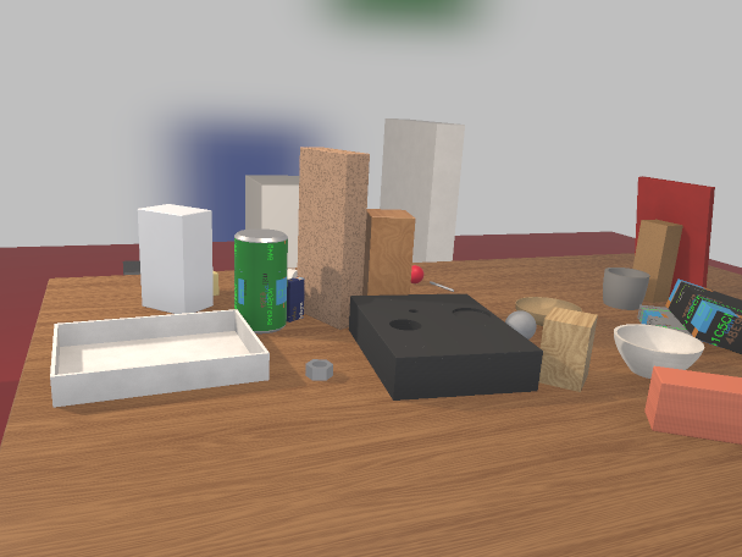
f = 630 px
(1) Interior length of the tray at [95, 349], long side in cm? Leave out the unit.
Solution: 19.6
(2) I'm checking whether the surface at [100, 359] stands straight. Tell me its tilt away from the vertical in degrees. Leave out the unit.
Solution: 90
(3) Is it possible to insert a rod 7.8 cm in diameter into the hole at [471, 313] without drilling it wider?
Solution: No.
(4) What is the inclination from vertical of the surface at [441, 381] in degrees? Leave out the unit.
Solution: 0
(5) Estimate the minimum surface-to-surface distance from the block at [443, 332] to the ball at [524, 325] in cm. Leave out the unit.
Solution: 3.2
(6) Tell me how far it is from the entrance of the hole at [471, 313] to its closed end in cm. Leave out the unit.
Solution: 0.4
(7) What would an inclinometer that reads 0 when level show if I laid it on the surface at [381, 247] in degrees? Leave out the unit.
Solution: 90
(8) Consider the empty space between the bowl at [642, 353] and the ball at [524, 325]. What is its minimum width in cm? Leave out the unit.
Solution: 9.5
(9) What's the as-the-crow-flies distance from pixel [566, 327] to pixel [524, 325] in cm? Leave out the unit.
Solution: 12.8
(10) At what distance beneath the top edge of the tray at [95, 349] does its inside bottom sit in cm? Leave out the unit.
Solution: 2.7
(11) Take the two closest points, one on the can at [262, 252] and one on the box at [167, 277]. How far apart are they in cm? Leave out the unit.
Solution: 6.9
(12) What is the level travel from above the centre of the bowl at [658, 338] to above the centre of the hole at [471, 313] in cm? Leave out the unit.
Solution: 21.5
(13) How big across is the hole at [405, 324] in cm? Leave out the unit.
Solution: 3.7
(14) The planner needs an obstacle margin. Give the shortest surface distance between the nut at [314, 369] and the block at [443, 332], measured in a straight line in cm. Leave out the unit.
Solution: 4.8
